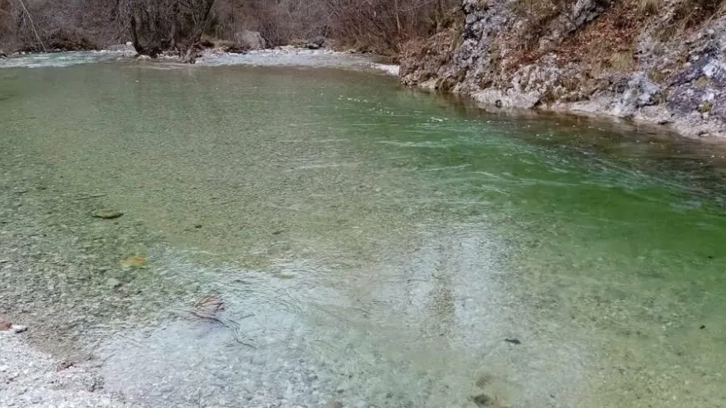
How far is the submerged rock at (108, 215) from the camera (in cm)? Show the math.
Opposite edges: (92, 214), (124, 214)
True span ≈ 26.0 cm
Span in pixels = 124 - 92 = 32 px
Focal length ≈ 620 px
Depth = focal length * true span / span in pixels = 620 * 26.0 / 32 = 503.8 cm
